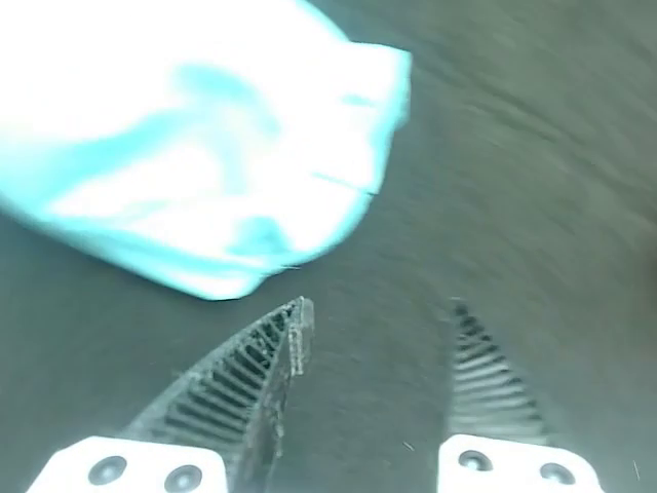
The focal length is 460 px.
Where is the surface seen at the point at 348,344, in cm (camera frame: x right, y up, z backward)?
(0.4, -4.4, -20.8)

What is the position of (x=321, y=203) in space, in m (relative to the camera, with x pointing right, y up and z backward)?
(-0.007, 0.017, -0.178)

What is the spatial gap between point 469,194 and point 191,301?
13.1 centimetres

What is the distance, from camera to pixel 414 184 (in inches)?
8.03

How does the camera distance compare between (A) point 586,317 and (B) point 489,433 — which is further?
(A) point 586,317

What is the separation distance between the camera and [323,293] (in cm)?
20.6

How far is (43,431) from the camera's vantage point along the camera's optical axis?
0.203 metres

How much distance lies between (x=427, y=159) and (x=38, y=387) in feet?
0.646

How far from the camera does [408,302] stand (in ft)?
0.682

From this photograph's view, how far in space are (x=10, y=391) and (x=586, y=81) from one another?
28.6cm

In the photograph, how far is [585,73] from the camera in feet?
0.667

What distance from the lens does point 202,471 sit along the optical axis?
73 millimetres

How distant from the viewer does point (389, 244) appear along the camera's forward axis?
0.205 m

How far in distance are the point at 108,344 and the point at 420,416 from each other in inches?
5.60

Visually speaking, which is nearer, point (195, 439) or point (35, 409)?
point (195, 439)

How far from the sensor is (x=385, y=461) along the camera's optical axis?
0.213 meters

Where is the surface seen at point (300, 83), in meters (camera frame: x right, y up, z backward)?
(-0.015, 0.061, -0.174)

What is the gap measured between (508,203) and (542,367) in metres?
0.077

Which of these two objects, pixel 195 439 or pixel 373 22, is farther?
pixel 373 22

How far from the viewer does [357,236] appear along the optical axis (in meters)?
0.204

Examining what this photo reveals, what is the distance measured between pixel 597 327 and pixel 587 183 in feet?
0.216
